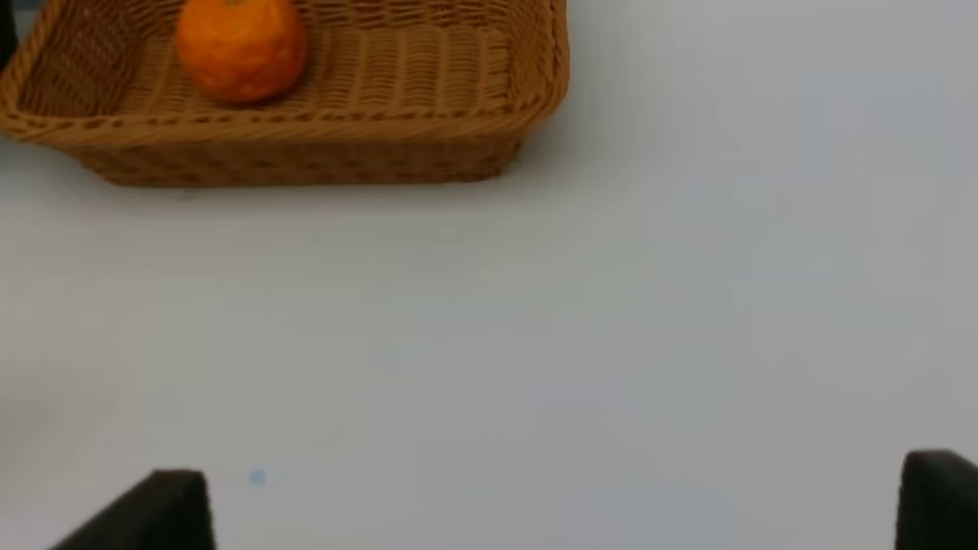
Tell me whether the tan basket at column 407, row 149 is left or right of the end effector. Left.
how far is the tan basket in front of gripper along the direction its pointing 0.397 metres.
